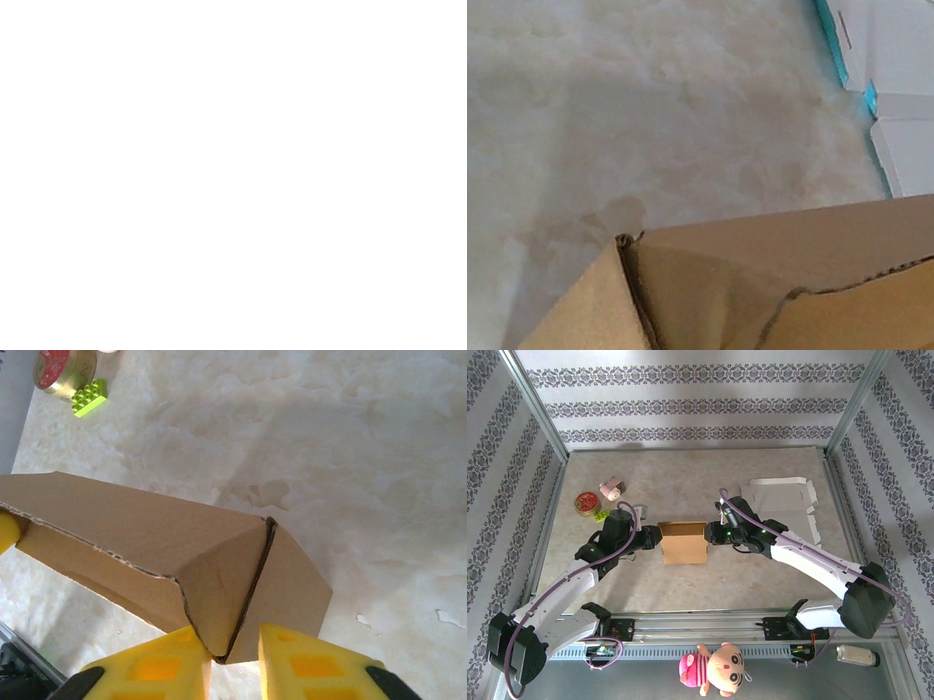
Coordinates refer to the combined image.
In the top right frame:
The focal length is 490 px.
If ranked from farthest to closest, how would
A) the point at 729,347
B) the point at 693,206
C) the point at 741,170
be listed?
the point at 741,170 > the point at 693,206 > the point at 729,347

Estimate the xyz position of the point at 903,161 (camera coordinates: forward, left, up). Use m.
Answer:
(0.458, -0.189, 0.013)

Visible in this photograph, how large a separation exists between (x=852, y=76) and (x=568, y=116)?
11.14 inches

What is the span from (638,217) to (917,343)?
0.167 meters

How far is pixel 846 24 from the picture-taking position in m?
0.479

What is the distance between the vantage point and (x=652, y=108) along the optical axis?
0.312 meters

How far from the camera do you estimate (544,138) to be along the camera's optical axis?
0.263 metres

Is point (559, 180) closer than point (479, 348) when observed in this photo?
No

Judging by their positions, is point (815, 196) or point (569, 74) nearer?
point (569, 74)

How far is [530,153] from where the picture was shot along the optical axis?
25.6cm

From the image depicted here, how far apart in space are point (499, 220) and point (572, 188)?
42 mm

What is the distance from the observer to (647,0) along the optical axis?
341 mm

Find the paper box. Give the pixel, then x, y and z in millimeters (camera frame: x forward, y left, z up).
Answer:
(830, 269), at (88, -24, -17)

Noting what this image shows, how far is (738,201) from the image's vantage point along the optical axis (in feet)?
1.069

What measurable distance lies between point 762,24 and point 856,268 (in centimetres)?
34.5

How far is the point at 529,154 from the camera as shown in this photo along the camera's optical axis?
25.5 centimetres

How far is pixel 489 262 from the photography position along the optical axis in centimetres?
22.5

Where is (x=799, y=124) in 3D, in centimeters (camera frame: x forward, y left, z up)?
(38.9, -7.8, 3.9)
